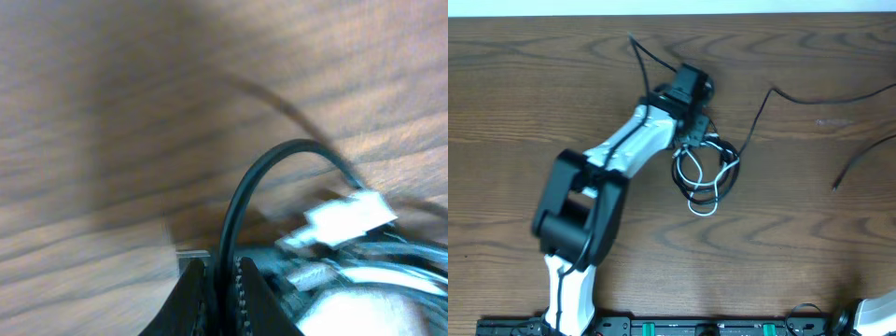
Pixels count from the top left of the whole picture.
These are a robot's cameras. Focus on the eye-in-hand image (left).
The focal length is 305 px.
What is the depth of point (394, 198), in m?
0.13
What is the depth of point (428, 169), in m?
0.13
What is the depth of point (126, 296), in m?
0.13
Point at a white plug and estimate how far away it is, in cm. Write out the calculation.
Location: (346, 216)
Opposite edges: (282, 242), (386, 202)
Size in the image = sqrt((386 - 282)^2 + (242 - 202)^2) = 111 px
Real size: about 4.9 cm
Distance = focal length * real size / size in the image = 305 * 4.9 / 111 = 13.5 cm
